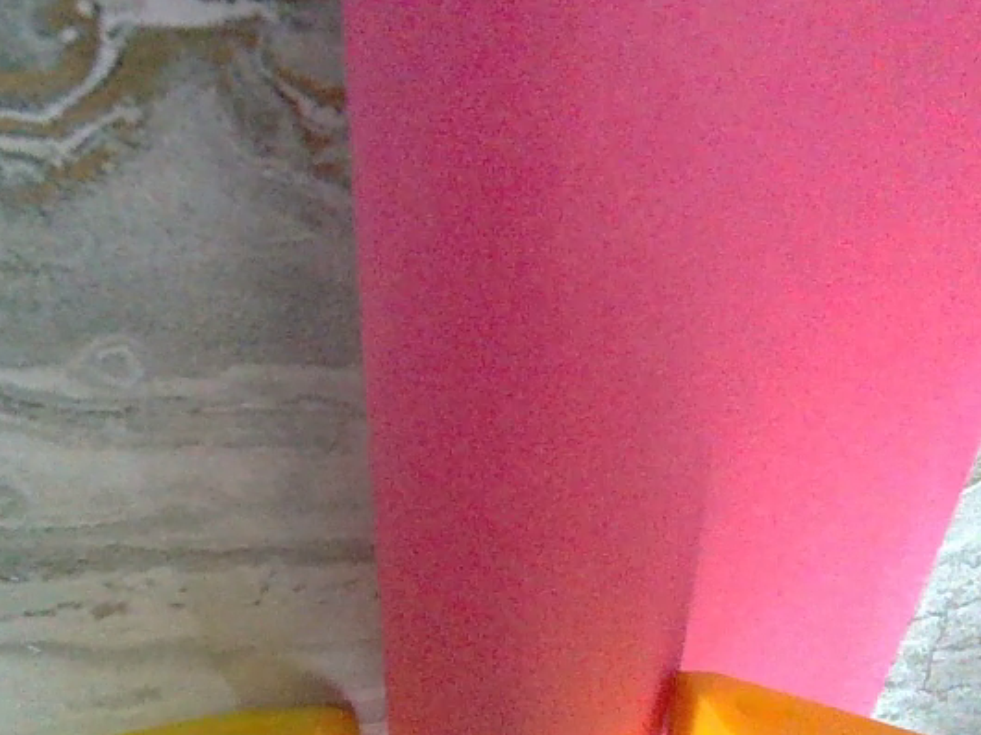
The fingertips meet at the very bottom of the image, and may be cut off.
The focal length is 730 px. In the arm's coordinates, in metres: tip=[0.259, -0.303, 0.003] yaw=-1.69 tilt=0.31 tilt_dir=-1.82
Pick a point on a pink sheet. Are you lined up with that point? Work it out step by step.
Pink sheet: pixel (706, 256)
Going straight down, the gripper lands at: (489, 714)
Offset right in the picture ≈ 0.020 m
Offset up in the picture ≈ 0.058 m
Picture right, in the arm's axes = (cos(yaw), sin(yaw)) = (cos(-1.69), sin(-1.69)) = (-0.119, -0.993)
Picture up, in the arm's axes = (-sin(yaw), cos(yaw)) = (0.993, -0.119)
Move = offset right × picture right + offset up × picture up = 0.020 × (-0.119, -0.993) + 0.058 × (0.993, -0.119) = (0.055, -0.027) m
Goal = tip + move = (0.259, -0.303) + (0.055, -0.027) = (0.314, -0.330) m
Length of the move = √(0.055² + (-0.027)²) = 0.061 m
Lined up (within 0.02 m)? 0.061 ≥ 0.02, so no
